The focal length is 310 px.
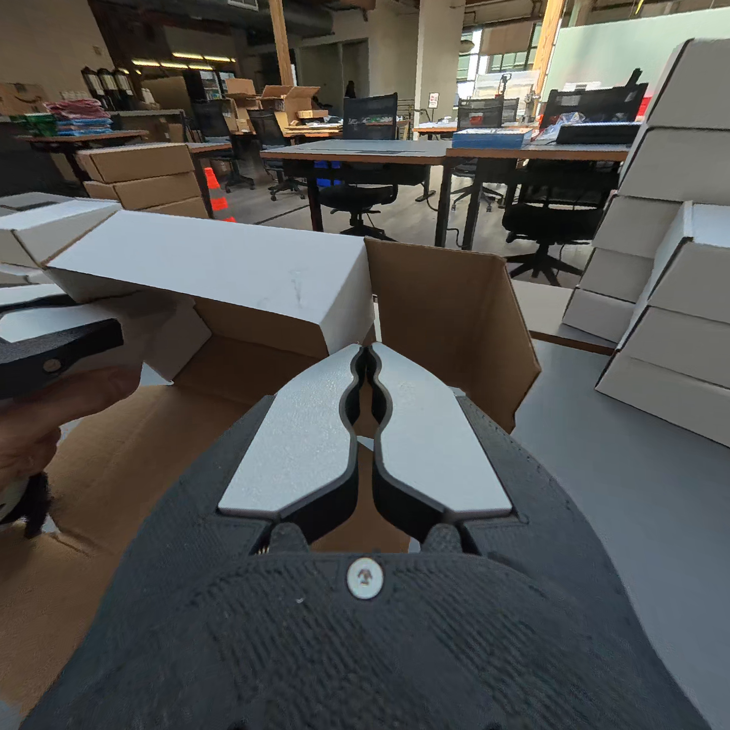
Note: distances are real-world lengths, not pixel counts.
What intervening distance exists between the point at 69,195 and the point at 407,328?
574.8 centimetres

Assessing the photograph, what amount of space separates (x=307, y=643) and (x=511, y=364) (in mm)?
134

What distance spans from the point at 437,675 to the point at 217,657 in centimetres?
3.0

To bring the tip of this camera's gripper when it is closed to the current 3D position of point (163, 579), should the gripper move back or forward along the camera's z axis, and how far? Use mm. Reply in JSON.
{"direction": "back", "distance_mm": 92}

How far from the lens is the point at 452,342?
206mm

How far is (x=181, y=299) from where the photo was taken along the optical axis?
0.21 metres

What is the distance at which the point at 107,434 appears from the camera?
208 millimetres

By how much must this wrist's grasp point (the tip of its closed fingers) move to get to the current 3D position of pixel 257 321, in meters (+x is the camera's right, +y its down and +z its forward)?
(-0.076, -0.023, 0.071)

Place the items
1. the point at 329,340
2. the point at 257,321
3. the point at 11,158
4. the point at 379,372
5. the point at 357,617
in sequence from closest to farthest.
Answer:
1. the point at 357,617
2. the point at 379,372
3. the point at 329,340
4. the point at 257,321
5. the point at 11,158

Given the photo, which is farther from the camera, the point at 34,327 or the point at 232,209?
the point at 232,209

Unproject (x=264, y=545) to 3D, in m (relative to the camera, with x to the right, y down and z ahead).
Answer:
(-0.020, 0.035, 0.059)

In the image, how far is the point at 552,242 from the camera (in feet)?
5.62

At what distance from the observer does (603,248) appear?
346mm

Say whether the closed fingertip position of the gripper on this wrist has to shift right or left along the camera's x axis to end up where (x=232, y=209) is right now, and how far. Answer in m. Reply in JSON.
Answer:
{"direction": "left", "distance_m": 1.754}

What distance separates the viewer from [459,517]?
0.06 m

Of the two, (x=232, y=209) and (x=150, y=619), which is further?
(x=232, y=209)

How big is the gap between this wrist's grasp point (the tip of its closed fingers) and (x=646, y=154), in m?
0.35

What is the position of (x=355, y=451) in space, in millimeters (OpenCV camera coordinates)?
(-2, 22, 77)

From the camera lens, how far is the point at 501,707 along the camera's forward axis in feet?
0.12

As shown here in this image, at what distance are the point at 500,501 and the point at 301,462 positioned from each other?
45 mm

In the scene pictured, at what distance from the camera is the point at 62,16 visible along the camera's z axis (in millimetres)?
4583

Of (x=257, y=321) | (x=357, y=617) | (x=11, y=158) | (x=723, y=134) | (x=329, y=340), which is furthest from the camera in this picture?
(x=11, y=158)

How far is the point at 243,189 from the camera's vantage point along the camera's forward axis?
497.9 centimetres

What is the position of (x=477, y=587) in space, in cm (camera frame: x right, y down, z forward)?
(1.8, 3.5, 4.9)

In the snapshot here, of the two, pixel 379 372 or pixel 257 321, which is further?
pixel 257 321

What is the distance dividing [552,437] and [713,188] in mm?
260

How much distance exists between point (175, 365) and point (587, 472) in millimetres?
340
